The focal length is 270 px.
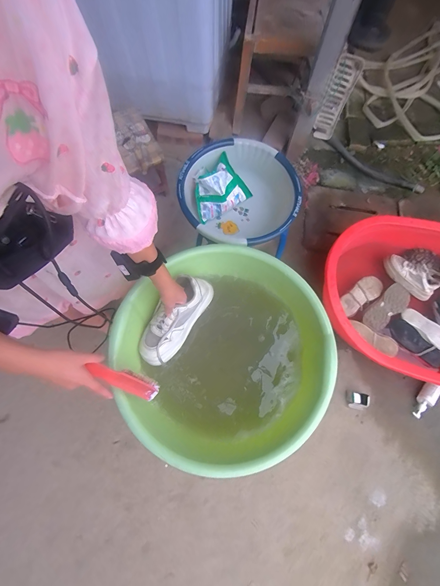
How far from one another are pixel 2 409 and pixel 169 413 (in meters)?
0.984

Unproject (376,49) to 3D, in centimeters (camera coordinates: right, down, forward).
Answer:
(106.8, -166.4, 187.8)

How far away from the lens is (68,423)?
44.52 inches

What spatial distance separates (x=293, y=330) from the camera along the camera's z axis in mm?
696

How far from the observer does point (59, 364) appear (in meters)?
0.425

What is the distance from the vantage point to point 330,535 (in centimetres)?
100.4

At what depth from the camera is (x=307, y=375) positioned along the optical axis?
0.641 metres

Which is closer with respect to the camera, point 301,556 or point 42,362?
point 42,362

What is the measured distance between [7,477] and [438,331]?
1880 millimetres

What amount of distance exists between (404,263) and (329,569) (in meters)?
1.244

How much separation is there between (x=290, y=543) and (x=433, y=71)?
2.755 metres

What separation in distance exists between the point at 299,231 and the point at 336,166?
1.510 ft

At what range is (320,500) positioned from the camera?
103.6 cm

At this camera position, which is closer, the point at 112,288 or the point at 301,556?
the point at 112,288

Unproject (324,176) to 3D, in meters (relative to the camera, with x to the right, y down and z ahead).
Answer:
(0.587, -0.658, 1.546)

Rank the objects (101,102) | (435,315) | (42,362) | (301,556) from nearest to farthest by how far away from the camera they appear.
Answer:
1. (101,102)
2. (42,362)
3. (301,556)
4. (435,315)

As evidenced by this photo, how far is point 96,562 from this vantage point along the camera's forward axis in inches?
39.97

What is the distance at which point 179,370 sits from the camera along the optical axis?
676 mm

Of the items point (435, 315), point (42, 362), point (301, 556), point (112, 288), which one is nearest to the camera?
point (42, 362)

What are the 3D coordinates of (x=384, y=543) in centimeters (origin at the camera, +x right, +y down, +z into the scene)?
(63.6, 97.0, 106.3)

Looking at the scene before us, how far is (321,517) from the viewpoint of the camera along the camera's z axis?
3.341ft

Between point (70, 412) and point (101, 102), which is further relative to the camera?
point (70, 412)

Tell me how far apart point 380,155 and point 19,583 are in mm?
2551
